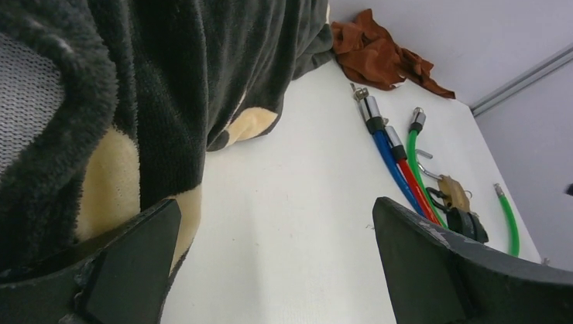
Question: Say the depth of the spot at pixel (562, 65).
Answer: Approximately 31.4 inches.

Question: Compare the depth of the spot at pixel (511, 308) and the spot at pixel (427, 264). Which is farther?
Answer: That would be the spot at pixel (427, 264).

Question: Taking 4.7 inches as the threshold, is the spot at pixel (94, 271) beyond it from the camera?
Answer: nope

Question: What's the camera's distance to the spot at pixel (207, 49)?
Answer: Around 7.3 inches.

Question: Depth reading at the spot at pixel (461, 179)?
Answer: About 25.2 inches.

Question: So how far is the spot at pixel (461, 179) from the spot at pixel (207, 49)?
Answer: It comes to 23.5 inches.

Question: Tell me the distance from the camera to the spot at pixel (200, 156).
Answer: 6.5 inches, roughly.

